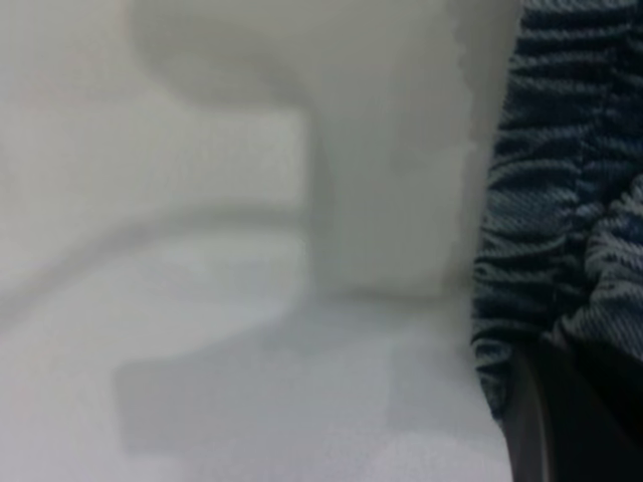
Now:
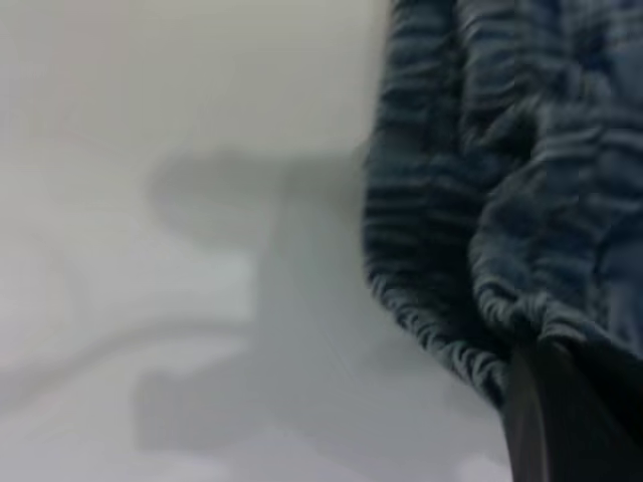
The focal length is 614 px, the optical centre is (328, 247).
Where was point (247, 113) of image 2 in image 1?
out of view
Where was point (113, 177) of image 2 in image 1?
out of view
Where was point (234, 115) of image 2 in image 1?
out of view
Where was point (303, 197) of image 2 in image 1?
out of view
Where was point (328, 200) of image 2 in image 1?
out of view
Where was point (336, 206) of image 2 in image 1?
out of view
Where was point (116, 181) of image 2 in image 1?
out of view
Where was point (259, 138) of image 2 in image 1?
out of view
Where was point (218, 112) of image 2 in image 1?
out of view
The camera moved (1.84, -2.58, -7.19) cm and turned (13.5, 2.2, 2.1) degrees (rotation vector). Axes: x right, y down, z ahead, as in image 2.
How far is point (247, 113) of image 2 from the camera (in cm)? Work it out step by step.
Same point in image 1: out of view, so can't triangulate
Estimated depth ≈ 30.1 cm
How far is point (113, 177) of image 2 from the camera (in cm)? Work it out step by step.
Same point in image 1: out of view, so can't triangulate
Estimated depth ≈ 28.9 cm
